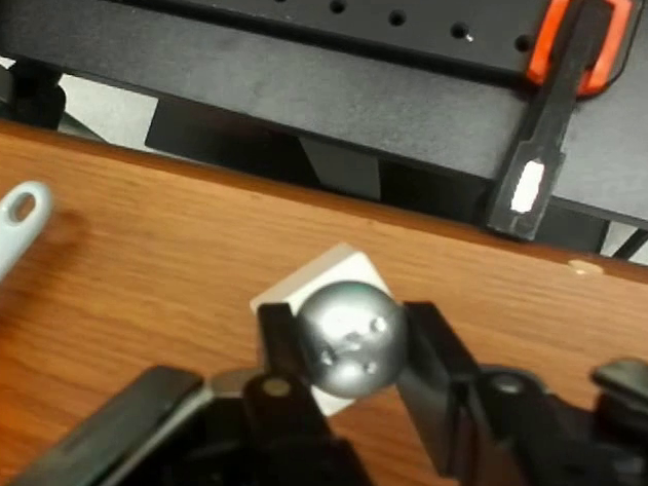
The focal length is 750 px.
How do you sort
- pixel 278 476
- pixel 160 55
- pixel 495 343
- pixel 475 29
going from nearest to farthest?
pixel 278 476 < pixel 495 343 < pixel 475 29 < pixel 160 55

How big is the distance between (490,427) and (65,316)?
21.1 centimetres

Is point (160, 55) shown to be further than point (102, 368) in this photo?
Yes

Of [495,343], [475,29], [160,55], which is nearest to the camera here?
[495,343]

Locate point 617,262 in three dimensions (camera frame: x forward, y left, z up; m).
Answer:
(0.273, -0.099, -0.007)

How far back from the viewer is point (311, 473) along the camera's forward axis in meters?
0.096

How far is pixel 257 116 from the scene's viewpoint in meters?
0.339

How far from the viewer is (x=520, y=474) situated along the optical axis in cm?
10.3

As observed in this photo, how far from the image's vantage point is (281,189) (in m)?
0.290

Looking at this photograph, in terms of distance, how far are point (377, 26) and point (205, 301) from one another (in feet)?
0.449

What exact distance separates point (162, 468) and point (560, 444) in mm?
56

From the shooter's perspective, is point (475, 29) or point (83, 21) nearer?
point (475, 29)

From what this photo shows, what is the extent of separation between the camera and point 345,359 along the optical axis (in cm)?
16.8

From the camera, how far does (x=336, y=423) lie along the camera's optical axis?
27.4cm

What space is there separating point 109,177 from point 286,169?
2.085 feet

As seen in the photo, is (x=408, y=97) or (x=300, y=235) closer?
(x=300, y=235)

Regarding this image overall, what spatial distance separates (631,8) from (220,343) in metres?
0.203

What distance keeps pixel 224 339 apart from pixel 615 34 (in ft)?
0.612

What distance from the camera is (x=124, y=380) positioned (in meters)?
0.283

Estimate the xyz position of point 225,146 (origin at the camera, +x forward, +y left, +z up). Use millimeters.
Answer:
(983, 130, 126)

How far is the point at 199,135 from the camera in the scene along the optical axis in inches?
39.46

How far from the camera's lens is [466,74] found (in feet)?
1.068

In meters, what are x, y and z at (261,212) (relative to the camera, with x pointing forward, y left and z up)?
(0.285, 0.024, 0.012)
